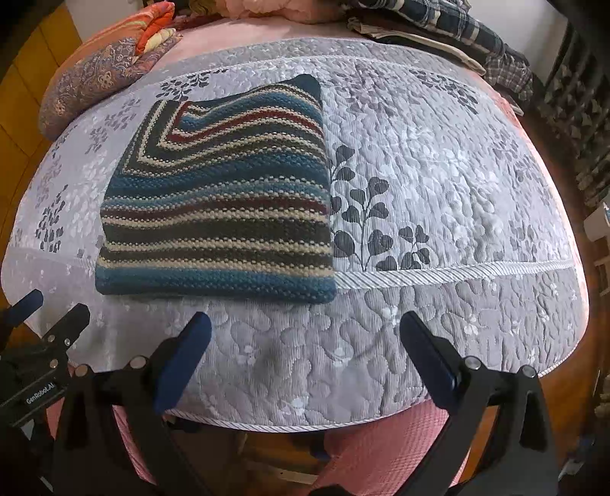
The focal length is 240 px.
Which of these is closer to the viewer: the spot at pixel (296, 221) or the spot at pixel (439, 110)?
Answer: spot at pixel (296, 221)
nearer the camera? the spot at pixel (493, 358) or the spot at pixel (443, 177)
Answer: spot at pixel (493, 358)
distance camera the spot at pixel (450, 168)
Give it in cm. Roughly is fine. Just the number.
Answer: 26
How far from the spot at pixel (443, 177) is the spot at pixel (439, 110) in cm? Roughly is fine. Just the number.
Answer: 17
So is the spot at pixel (302, 318) further from the camera than 30 cm, would you say? Answer yes or no.
Answer: no
Camera-to-spot at pixel (125, 277) range in cm? Roughly is fine. Just the number.
Answer: 18
